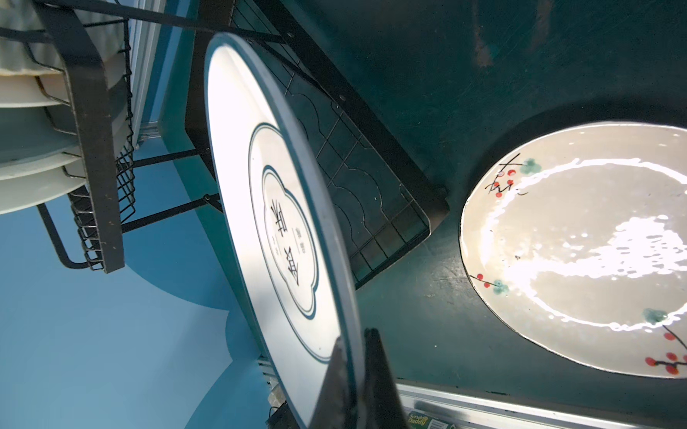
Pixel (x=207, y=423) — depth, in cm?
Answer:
72.4 cm
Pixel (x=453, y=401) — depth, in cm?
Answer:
37.3 cm
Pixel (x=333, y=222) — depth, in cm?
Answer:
7.0 cm
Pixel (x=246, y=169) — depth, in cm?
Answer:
16.6 cm
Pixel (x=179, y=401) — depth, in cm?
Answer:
69.6 cm
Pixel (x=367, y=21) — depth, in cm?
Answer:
27.3 cm
